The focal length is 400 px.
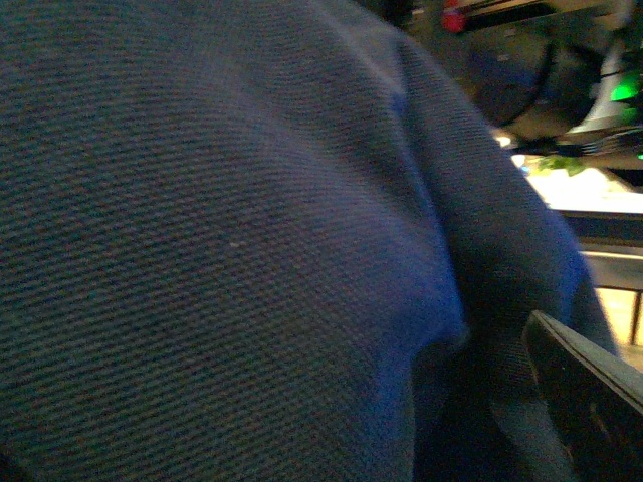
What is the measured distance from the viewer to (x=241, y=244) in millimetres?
63

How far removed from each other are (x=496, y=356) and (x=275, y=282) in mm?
68

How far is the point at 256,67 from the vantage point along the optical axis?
71 millimetres

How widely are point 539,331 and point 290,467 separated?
65mm

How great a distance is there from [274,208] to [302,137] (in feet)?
0.05

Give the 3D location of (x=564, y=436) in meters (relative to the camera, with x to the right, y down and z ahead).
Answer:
(0.052, 0.040, 0.084)

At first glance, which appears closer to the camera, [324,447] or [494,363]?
[324,447]

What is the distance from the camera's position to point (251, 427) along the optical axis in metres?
0.06

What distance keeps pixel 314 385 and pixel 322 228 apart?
0.99 inches

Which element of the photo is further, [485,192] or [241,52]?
[485,192]

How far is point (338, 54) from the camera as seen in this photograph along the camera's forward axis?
0.251 ft

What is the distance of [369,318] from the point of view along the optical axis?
67 millimetres

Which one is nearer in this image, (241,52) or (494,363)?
(241,52)

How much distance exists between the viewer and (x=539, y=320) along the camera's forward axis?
3.64 inches

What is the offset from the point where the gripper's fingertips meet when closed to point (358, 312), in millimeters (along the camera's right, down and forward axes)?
(-4, -8, -35)

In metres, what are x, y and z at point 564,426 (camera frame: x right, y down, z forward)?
(0.052, 0.038, 0.084)

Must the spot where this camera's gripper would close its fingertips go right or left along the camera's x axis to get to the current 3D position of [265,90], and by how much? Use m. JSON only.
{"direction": "left", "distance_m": 0.020}

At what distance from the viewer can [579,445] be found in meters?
0.08

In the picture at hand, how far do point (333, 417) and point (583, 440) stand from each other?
0.176ft

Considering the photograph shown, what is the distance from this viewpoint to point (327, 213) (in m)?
0.07

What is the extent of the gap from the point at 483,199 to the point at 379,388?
0.167 ft

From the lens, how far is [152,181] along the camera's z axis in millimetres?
60

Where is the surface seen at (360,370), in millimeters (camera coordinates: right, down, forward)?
(6, 20, 66)

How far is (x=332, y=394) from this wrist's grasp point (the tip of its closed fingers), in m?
0.04
